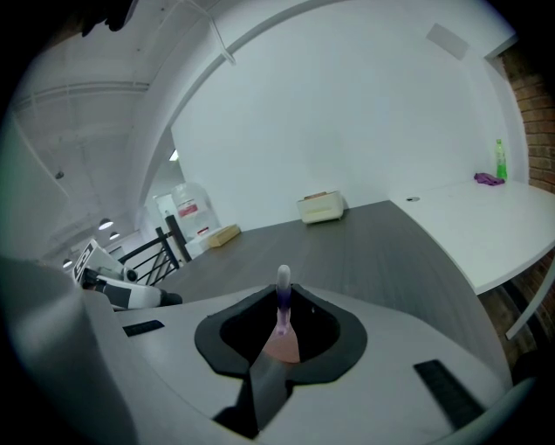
What depth would a depth sensor at the camera report for pixel (x=215, y=178)?
[1] 621 millimeters [2] 287 millimeters [3] 912 millimeters [4] 422 millimeters
3
What depth would a depth sensor at the camera report for pixel (x=223, y=209)?
[1] 1637 millimeters [2] 983 millimeters [3] 2726 millimeters
2
What depth would a depth sensor at the camera report for pixel (x=189, y=156)?
[1] 577 millimeters [2] 951 millimeters [3] 350 millimeters
2
What depth would a depth sensor at the camera report for pixel (x=190, y=160)?
[1] 558 millimeters [2] 1671 millimeters [3] 966 millimeters
3
What depth would a depth sensor at the camera report for pixel (x=250, y=257)?
[1] 516 millimeters [2] 312 millimeters
1
